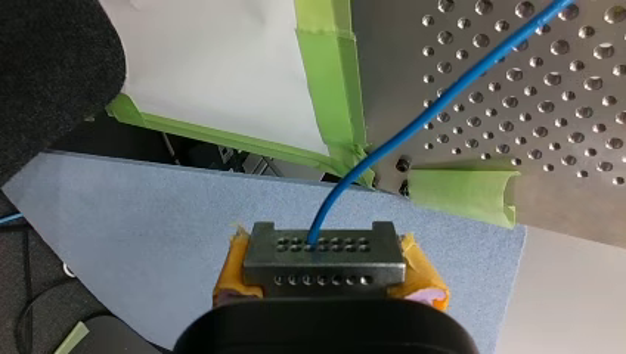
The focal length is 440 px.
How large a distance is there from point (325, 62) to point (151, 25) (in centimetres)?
17.7

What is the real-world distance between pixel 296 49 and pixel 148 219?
1.055 feet

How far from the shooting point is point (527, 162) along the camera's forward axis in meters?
0.302

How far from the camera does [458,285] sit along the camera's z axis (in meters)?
0.456

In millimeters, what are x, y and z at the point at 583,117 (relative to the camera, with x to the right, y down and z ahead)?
(156, -42, 259)

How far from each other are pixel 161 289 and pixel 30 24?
1.324 feet

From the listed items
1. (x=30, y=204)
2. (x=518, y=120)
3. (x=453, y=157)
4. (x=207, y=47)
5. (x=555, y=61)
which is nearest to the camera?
(x=555, y=61)

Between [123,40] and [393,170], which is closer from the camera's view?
[393,170]

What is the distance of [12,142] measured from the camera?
42.7cm

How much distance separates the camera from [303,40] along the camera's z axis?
307mm

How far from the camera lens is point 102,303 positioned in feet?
2.536

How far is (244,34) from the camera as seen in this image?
33.0cm

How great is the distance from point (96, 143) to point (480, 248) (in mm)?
618

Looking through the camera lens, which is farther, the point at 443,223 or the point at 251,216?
the point at 251,216

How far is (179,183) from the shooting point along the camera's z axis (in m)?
0.471

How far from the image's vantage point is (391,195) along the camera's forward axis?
396 mm

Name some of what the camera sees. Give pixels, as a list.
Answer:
- blue cable [414,124]

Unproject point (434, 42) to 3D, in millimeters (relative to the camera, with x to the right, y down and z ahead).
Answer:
(71, -87, 264)
